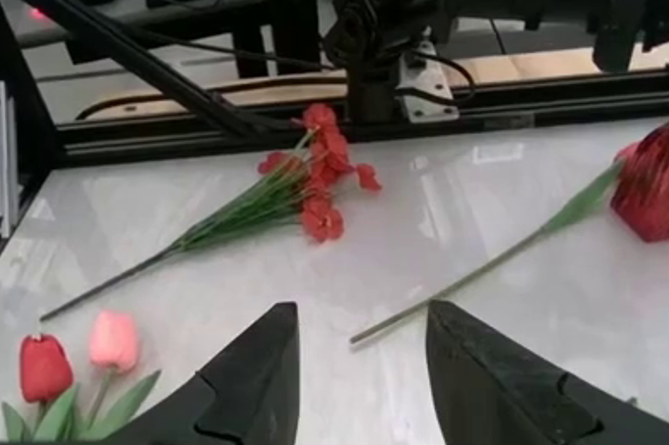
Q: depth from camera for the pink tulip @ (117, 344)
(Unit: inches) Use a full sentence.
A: The pink tulip @ (117, 344) has a depth from the camera of 15.0 in.
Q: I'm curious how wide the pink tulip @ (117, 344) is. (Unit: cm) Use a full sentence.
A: The pink tulip @ (117, 344) is roughly 3.4 cm across.
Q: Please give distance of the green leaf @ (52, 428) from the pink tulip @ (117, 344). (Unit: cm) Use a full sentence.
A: The green leaf @ (52, 428) and the pink tulip @ (117, 344) are 6.6 cm apart.
